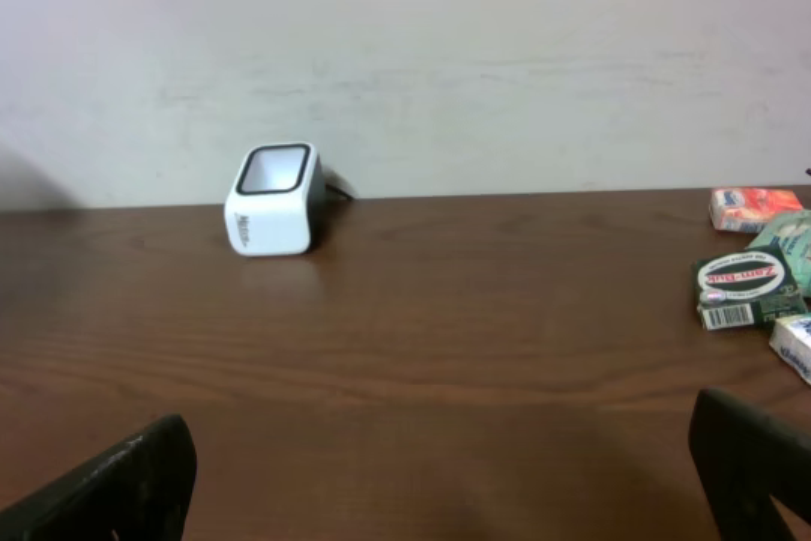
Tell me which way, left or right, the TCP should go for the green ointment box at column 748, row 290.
Right.
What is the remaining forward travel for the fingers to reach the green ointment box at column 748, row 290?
About 24.2 cm.
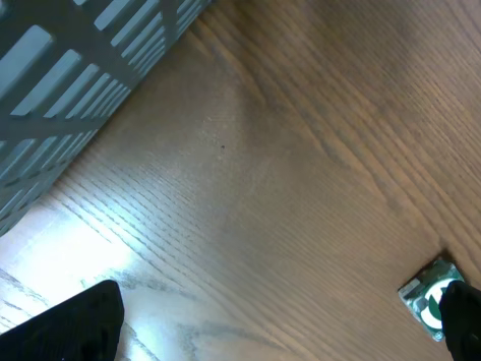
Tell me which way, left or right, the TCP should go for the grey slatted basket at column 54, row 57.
Left.
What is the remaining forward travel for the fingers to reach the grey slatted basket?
About 4.7 cm.
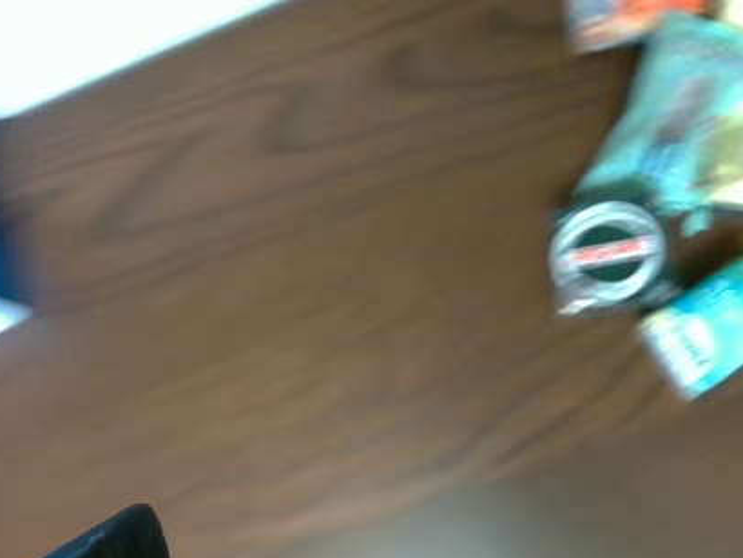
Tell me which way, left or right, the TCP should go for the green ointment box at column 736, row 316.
Right.
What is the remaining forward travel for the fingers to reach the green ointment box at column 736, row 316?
About 23.1 cm.
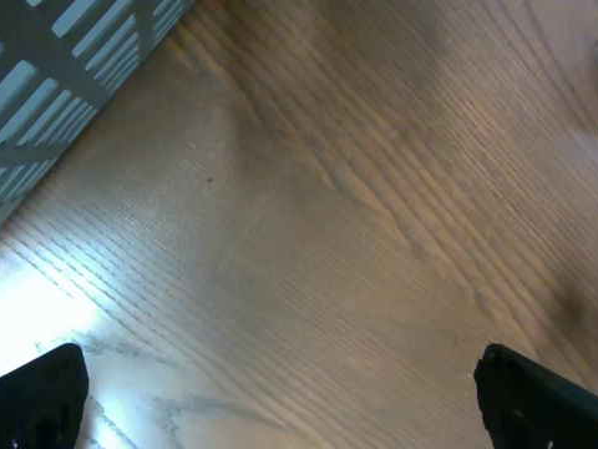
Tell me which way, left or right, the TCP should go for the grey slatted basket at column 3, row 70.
Left.
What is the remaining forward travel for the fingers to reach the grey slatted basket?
About 4.7 cm.
